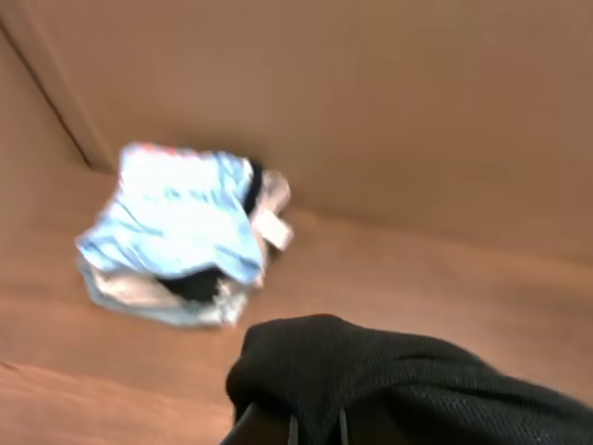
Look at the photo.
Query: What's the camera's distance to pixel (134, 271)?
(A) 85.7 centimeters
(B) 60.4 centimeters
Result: B
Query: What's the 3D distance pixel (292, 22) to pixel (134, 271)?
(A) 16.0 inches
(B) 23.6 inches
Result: A
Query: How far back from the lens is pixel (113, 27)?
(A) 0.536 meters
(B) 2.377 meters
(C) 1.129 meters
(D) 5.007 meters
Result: A
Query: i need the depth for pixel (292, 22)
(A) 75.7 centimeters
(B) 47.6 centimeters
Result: B
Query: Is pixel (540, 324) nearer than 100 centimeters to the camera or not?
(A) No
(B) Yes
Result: B
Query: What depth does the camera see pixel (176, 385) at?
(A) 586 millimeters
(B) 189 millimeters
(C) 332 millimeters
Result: A
